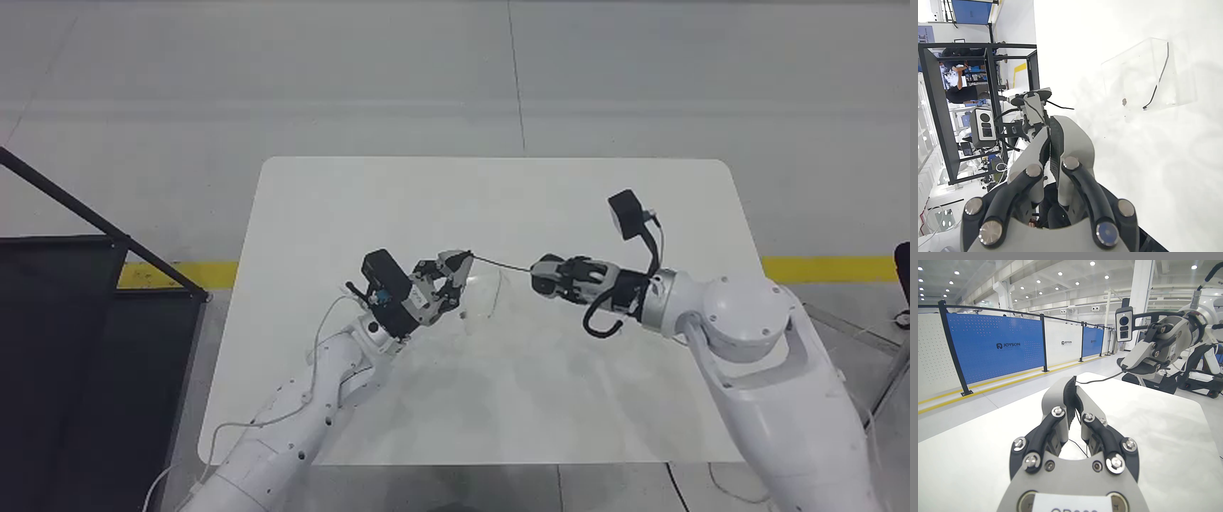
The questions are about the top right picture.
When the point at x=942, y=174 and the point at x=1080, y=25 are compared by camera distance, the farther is the point at x=942, y=174.
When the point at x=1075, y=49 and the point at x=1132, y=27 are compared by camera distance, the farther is the point at x=1075, y=49.
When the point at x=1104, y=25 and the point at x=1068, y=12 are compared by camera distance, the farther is the point at x=1068, y=12.
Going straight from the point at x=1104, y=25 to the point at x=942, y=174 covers 574.5 cm.
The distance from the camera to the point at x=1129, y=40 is 26.6 cm.
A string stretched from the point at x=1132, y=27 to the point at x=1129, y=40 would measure 2.0 cm.
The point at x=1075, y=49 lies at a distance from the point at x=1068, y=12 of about 10.5 cm.
